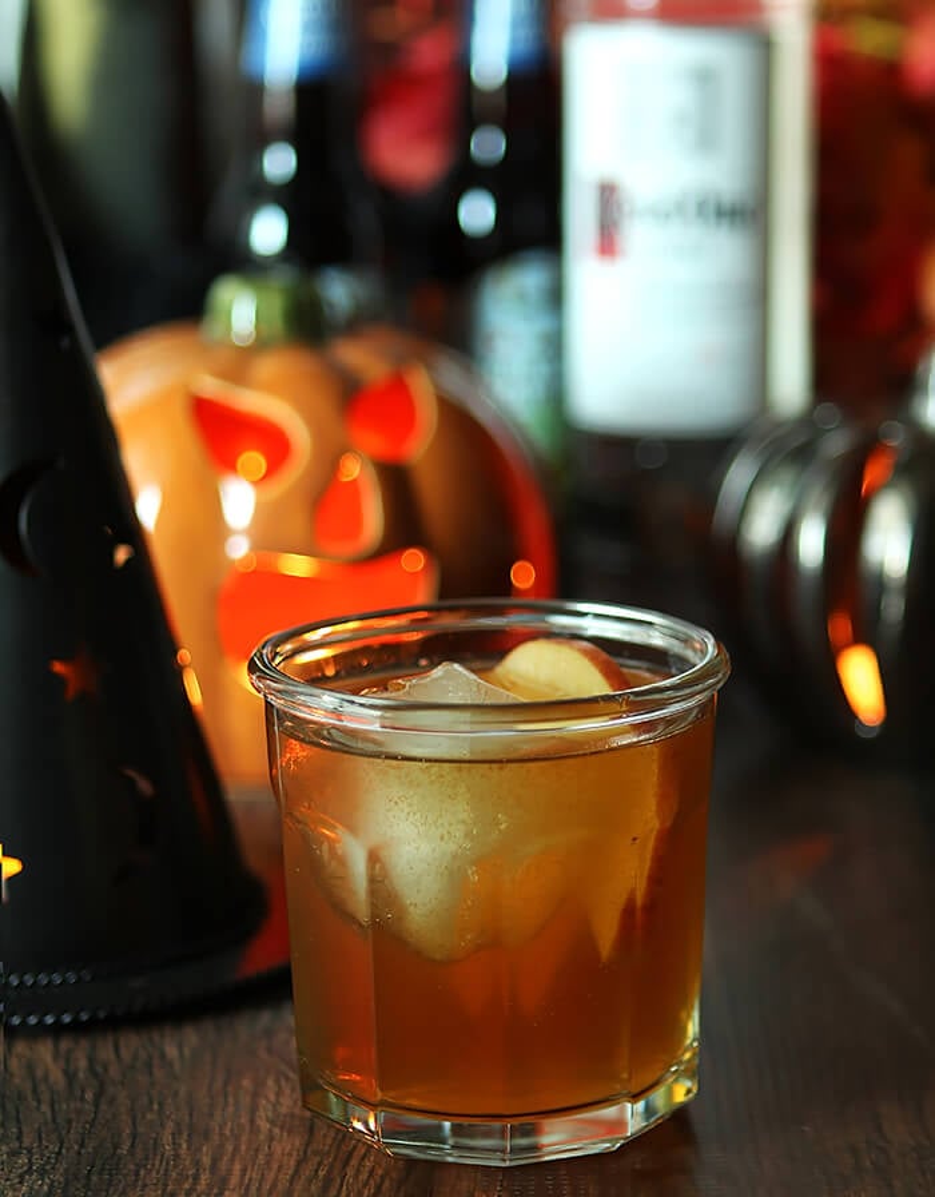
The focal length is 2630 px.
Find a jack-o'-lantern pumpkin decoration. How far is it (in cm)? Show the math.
Location: (311, 493)
Edge pixels: (135, 501), (540, 485)
Size in pixels = sqrt((540 - 135)^2 + (501 - 485)^2) = 405 px
True size ≈ 10.7 cm
Depth = focal length * true size / size in pixels = 2630 * 10.7 / 405 = 69.5 cm
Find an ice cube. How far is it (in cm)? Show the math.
Location: (448, 687)
Edge pixels: (370, 691), (514, 696)
Size in pixels = sqrt((514 - 370)^2 + (696 - 691)^2) = 144 px
True size ≈ 2.6 cm
Depth = focal length * true size / size in pixels = 2630 * 2.6 / 144 = 47.5 cm
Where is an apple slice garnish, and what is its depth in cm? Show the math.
Location: (558, 669)
Edge pixels: (492, 669), (625, 673)
Size in pixels = sqrt((625 - 492)^2 + (673 - 669)^2) = 133 px
True size ≈ 2.5 cm
Depth = focal length * true size / size in pixels = 2630 * 2.5 / 133 = 49.4 cm
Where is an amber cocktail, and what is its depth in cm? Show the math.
Location: (496, 869)
Edge pixels: (488, 604), (504, 1161)
Size in pixels = sqrt((504 - 488)^2 + (1161 - 604)^2) = 557 px
True size ≈ 9.8 cm
Depth = focal length * true size / size in pixels = 2630 * 9.8 / 557 = 46.3 cm
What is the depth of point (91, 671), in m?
0.524
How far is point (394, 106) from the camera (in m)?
0.948
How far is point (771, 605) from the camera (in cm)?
71.7
